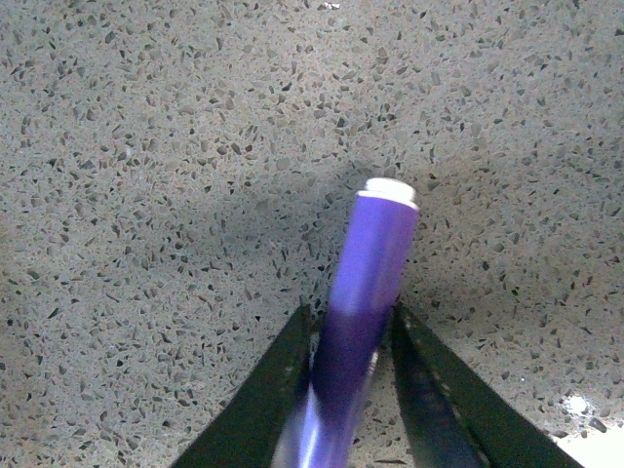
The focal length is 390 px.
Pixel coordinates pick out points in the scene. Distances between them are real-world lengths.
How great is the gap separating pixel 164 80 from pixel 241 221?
4.4 centimetres

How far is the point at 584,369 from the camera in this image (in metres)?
0.100

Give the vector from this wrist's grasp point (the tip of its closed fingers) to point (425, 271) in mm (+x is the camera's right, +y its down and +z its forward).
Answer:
(21, -13, 1)

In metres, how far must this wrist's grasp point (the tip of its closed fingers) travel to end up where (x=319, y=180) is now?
0.037

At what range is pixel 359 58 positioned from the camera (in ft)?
0.337

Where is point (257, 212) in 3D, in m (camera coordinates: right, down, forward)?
(-0.014, -0.007, 0.103)

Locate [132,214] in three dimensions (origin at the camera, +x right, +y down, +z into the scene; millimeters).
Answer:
(-49, -7, 105)

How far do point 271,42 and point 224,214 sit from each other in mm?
48

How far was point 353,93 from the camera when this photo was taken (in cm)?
10.3

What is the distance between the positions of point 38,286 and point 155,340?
36 millimetres

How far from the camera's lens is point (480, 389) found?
6.9cm

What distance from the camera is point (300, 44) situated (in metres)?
0.104

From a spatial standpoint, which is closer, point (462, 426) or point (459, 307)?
point (462, 426)

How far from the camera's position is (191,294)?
104 mm

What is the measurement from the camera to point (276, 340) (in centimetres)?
8.5

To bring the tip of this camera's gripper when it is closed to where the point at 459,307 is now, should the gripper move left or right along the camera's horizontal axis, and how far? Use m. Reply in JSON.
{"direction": "right", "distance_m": 0.030}

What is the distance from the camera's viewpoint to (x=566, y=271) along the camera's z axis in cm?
10.0

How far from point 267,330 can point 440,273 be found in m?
0.048

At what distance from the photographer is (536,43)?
0.331 feet

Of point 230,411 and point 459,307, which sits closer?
point 230,411

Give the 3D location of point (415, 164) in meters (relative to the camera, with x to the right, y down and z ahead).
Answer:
(0.027, -0.020, 0.102)

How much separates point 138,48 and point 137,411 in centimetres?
9.9

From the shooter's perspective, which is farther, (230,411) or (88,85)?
(88,85)

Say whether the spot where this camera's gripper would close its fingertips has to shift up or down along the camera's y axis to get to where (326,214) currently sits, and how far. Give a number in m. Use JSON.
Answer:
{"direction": "up", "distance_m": 0.028}

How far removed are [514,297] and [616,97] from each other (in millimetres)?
58
